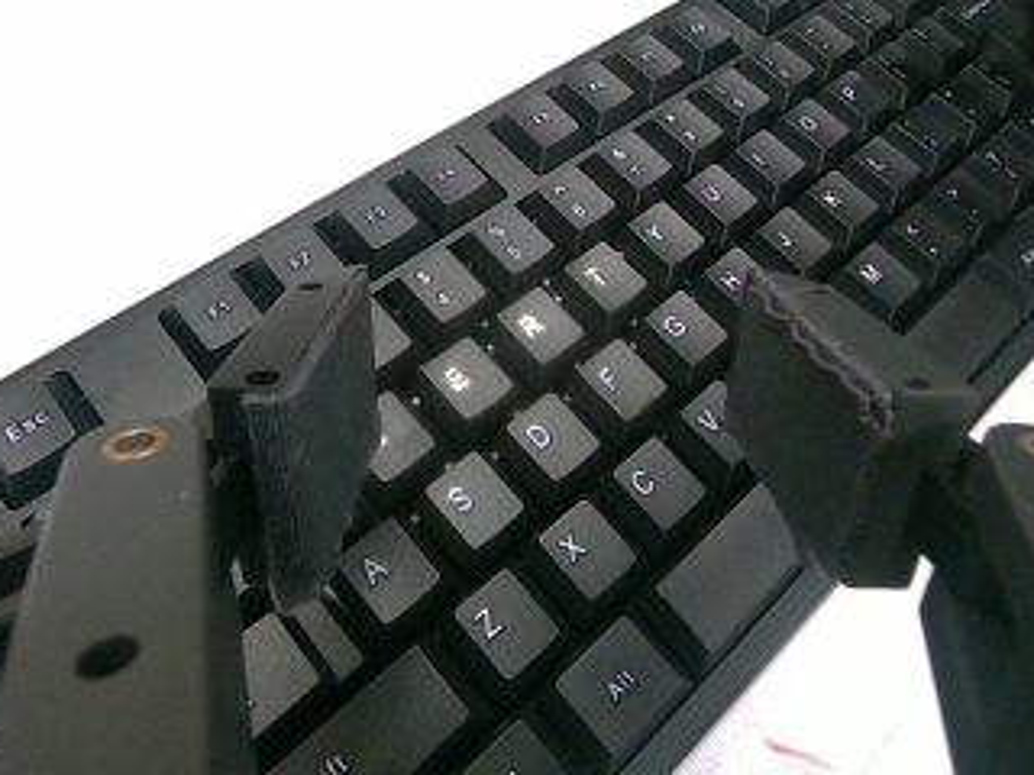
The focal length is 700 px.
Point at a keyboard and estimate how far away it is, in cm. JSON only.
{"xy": [828, 140], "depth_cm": 17.2}
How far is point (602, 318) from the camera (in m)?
0.143
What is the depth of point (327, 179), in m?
0.177
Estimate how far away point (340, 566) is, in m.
0.116
